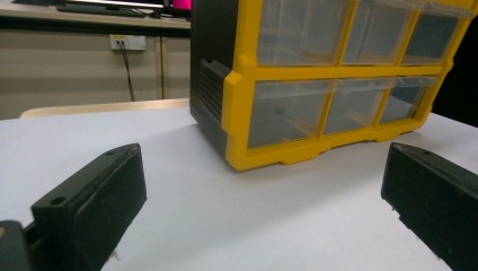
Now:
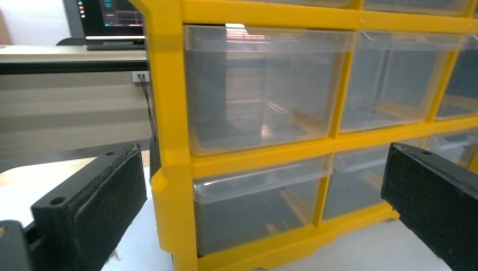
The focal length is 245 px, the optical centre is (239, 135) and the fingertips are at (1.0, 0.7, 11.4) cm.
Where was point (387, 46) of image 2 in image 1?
[373, 2]
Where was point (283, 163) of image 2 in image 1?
[305, 79]
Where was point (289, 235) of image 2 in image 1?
[299, 142]
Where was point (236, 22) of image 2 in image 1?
out of view
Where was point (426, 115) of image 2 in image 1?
[395, 61]
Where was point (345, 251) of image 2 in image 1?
[336, 157]
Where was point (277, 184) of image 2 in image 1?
[301, 93]
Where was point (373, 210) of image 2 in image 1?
[356, 131]
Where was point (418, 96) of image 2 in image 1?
[390, 47]
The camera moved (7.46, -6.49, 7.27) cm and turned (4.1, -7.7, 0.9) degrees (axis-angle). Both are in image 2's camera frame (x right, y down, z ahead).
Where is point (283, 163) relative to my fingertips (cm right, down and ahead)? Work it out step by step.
Same point in image 1: (305, 79)
Lens distortion: small
Without the rotation = (305, 79) rotated by (-4.1, 7.7, -0.9) degrees = (340, 94)
Shift in y = 94 - 163 = -69 px
Pixels from centre = 94 - 135 = -41 px
Depth = (focal length * move down - pixels from centre * move ahead) / shift = (245 * (-6.49) - (-41) * 7.27) / (-69) = (-1590.05 - (-298.07)) / (-69) = -1291.98 / (-69) = 18.7 cm
Right of the camera = (x - centre x) * depth / focal length = (283 - 239) * 18.7 / 245 = 3.4 cm
Down from the camera = (y - centre y) * depth / focal length = (163 - 135) * 18.7 / 245 = 2.1 cm
Offset = (right, down, depth) - fingertips = (3.4, 2.1, 18.7) - (1.0, 0.7, 11.4) = (2.4, 1.4, 7.3) cm
Between the fingers? no
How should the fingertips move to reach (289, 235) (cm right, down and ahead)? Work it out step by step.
Same point in image 1: (299, 142)
Lens distortion: small
Without the rotation = (299, 142) rotated by (-4.1, 7.7, -0.9) degrees = (336, 159)
Shift in y = 159 - 235 = -76 px
Pixels from centre = 159 - 135 = 24 px
Depth = (focal length * move down - pixels from centre * move ahead) / shift = (245 * (-6.49) - 24 * 7.27) / (-76) = (-1590.05 - 174.48) / (-76) = -1764.53 / (-76) = 23.2 cm
Right of the camera = (x - centre x) * depth / focal length = (289 - 239) * 23.2 / 245 = 4.7 cm
Down from the camera = (y - centre y) * depth / focal length = (235 - 135) * 23.2 / 245 = 9.5 cm
Offset = (right, down, depth) - fingertips = (4.7, 9.5, 23.2) - (1.0, 0.7, 11.4) = (3.7, 8.8, 11.8) cm
Between the fingers? no
